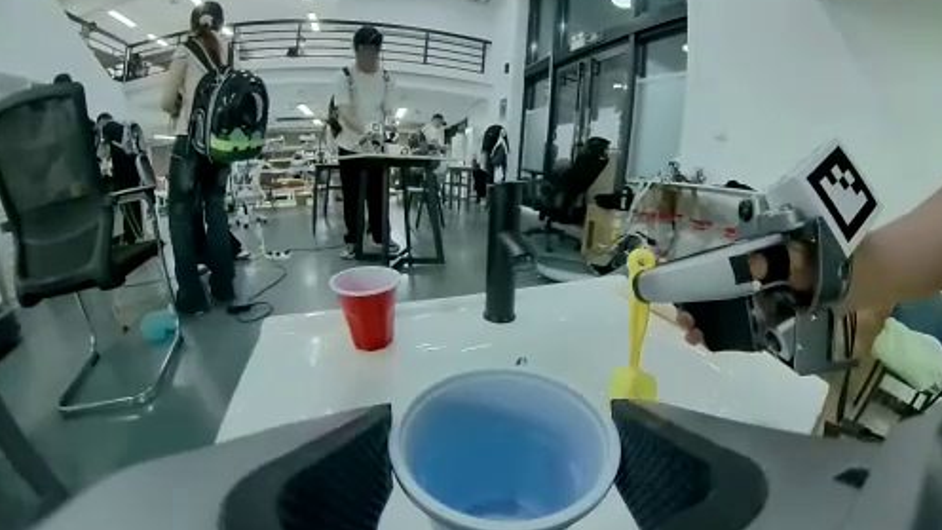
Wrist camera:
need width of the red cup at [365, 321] approx. 2.2 inches
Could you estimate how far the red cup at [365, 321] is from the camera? approx. 11.1 inches
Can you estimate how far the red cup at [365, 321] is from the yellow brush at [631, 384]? approx. 10.1 inches
